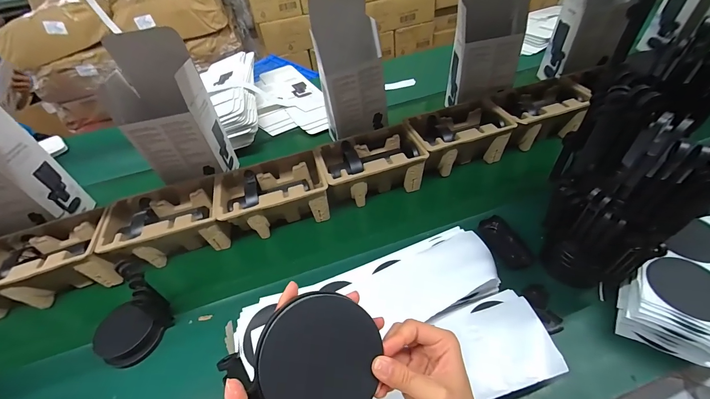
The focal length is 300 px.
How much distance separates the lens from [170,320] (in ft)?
1.803

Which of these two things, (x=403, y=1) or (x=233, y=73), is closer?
(x=233, y=73)

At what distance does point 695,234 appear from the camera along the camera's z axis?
0.568 m

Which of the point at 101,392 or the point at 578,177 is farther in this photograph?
the point at 101,392

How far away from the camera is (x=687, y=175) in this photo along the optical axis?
0.305 m

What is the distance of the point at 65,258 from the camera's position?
0.550 m

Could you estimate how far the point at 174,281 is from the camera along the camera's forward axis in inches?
25.26

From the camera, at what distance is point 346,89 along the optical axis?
0.730 m

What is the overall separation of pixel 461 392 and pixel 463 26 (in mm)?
782

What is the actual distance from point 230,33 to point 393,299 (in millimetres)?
1775

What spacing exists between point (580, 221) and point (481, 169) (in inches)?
14.55

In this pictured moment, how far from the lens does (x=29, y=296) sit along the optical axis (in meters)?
0.584

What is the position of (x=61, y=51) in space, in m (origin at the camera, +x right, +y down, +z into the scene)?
(-1.475, -0.744, 1.527)

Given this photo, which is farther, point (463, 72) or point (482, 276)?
point (463, 72)

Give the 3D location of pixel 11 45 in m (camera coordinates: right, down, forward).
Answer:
(-1.628, -0.731, 1.440)

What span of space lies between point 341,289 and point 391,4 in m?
1.774

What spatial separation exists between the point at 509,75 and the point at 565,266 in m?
0.517

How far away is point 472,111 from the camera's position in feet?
2.492

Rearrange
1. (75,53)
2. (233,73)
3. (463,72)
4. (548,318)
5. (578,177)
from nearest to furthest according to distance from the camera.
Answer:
(578,177)
(548,318)
(463,72)
(233,73)
(75,53)

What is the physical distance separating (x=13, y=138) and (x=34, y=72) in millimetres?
1378

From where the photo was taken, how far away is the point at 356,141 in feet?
2.356

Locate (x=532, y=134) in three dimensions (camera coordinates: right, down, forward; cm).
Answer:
(42.7, -15.6, 73.2)

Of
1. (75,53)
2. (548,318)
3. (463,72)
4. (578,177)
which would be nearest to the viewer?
(578,177)
